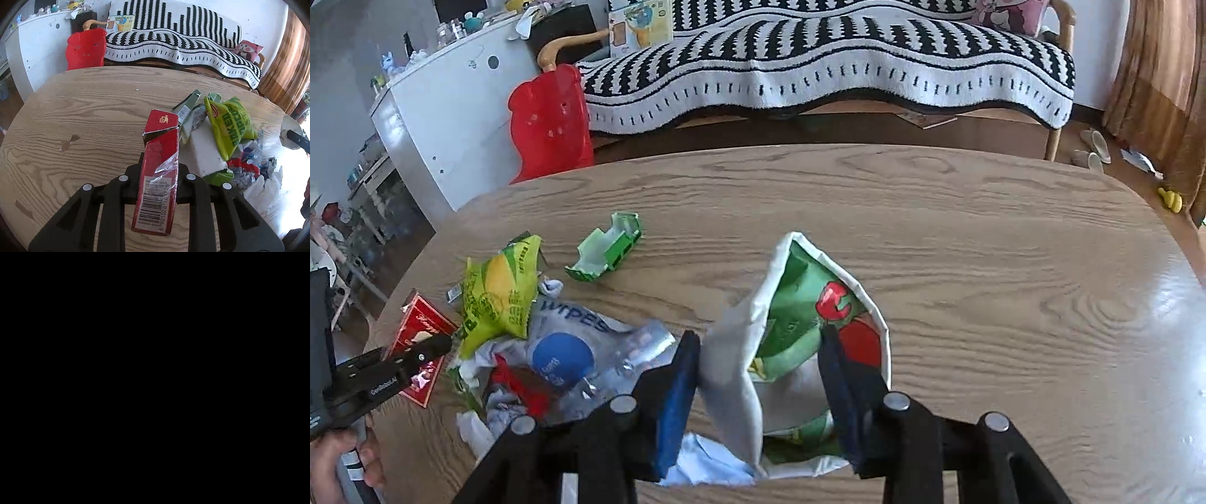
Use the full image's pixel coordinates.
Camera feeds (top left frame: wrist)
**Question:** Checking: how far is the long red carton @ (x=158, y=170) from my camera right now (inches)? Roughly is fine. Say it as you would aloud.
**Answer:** three inches

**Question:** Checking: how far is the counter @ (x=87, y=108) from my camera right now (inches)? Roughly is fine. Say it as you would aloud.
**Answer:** eight inches

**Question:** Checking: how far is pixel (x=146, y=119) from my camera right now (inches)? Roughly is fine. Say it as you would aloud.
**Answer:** eight inches

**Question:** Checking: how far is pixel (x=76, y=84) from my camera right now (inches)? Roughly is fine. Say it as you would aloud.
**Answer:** ten inches

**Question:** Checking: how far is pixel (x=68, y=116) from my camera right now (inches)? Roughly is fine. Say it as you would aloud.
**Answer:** eight inches

